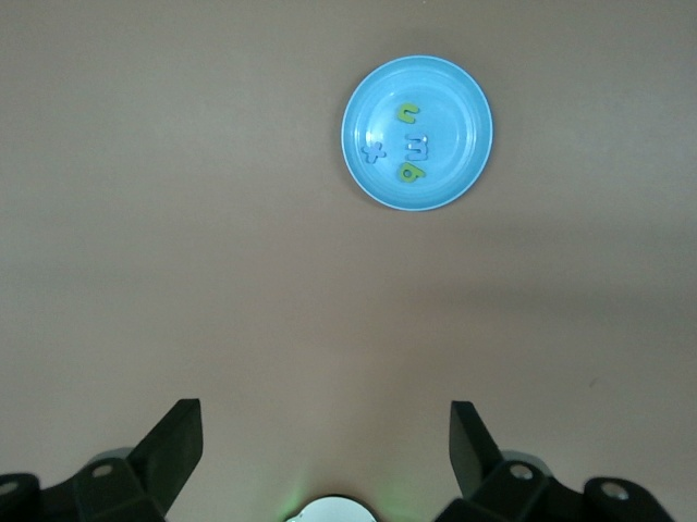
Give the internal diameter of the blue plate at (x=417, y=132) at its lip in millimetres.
188 millimeters
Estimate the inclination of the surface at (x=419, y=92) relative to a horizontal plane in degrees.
6 deg
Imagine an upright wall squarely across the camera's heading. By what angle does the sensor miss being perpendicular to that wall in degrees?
13 deg
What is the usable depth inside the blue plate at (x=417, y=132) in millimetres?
21 millimeters
